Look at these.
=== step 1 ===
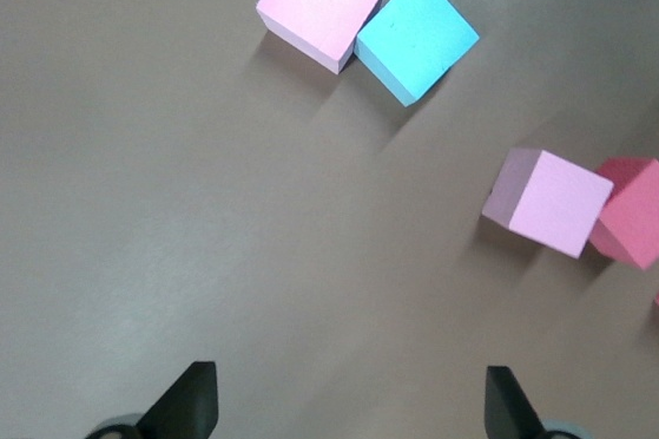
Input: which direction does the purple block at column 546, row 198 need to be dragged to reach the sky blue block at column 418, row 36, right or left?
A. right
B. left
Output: B
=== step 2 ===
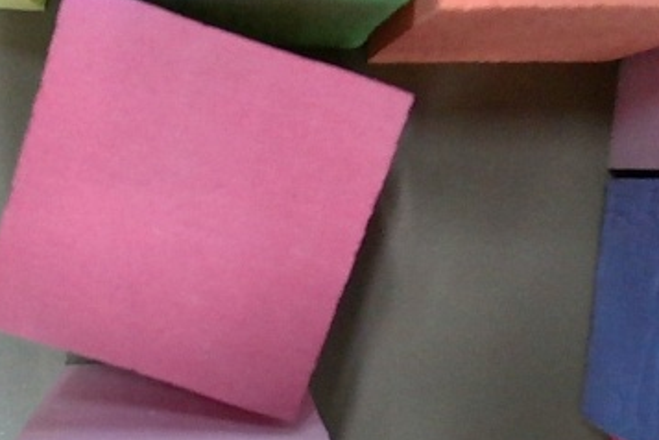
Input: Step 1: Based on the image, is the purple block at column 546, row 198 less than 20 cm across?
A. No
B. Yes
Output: B
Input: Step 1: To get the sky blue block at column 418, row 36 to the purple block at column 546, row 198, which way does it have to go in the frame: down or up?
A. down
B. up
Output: A
